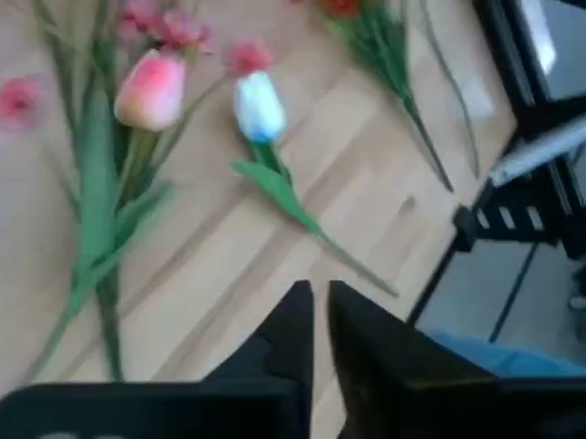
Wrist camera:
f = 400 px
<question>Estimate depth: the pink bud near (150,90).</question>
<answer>Roughly 0.218 meters from the viewpoint.</answer>
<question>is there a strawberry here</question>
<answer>No.</answer>
